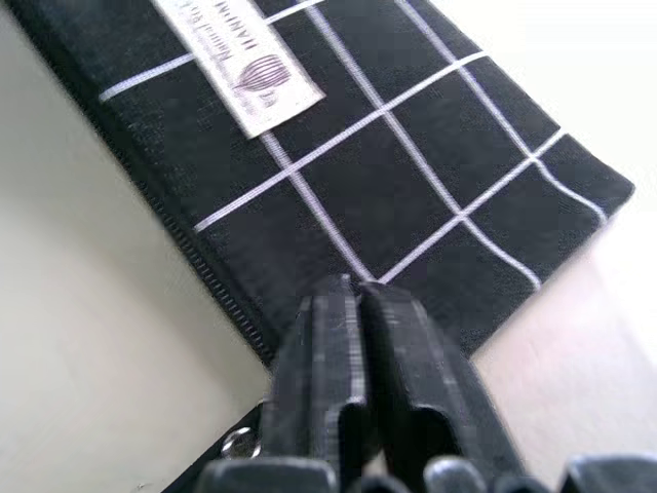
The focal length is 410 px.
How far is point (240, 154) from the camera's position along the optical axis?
108 mm

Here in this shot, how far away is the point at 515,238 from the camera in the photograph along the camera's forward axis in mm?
124

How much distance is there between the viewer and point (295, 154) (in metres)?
0.112

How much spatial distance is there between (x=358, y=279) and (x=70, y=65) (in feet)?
0.310

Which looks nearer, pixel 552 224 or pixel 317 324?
pixel 317 324

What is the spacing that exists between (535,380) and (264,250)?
0.091 meters

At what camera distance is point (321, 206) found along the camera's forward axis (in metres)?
0.110

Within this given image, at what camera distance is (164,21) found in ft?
0.362

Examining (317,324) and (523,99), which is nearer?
(317,324)

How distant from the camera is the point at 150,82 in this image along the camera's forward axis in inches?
4.15

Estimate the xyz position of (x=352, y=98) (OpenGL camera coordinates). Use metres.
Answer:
(0.009, 0.045, -0.122)

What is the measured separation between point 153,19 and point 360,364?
4.20 inches

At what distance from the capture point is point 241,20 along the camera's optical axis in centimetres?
11.8

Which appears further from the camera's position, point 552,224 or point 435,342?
point 552,224

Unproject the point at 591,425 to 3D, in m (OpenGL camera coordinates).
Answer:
(0.080, -0.053, -0.119)

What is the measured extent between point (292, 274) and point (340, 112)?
0.051m

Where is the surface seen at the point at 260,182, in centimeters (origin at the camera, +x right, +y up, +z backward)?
(-1.7, 1.7, -10.7)

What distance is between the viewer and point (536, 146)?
136mm

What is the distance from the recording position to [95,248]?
111 millimetres

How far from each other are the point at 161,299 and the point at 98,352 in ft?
0.066

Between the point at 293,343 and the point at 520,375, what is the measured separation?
8.7 cm
